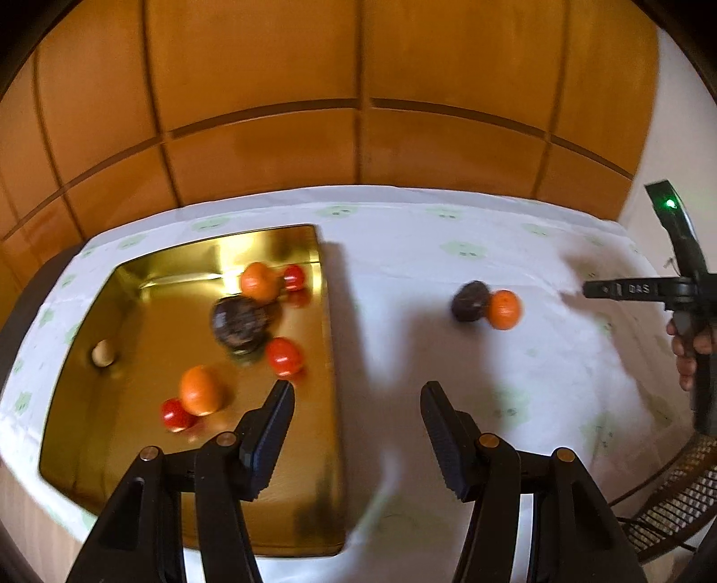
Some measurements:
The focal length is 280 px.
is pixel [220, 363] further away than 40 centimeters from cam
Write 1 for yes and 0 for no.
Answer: 0
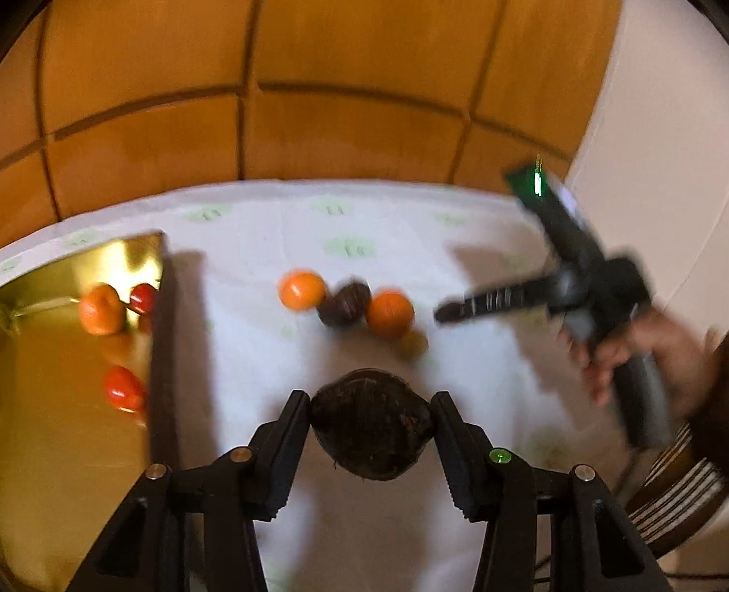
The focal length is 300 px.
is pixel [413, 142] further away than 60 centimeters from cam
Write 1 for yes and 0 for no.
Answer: 0
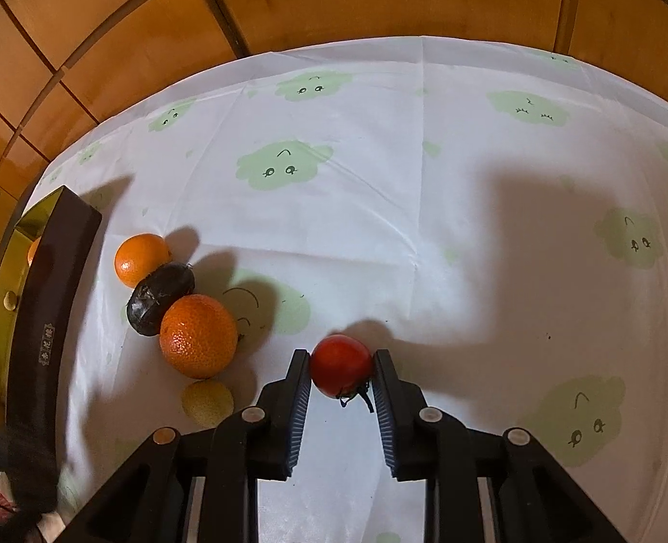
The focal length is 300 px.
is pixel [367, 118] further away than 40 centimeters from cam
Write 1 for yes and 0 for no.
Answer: 0
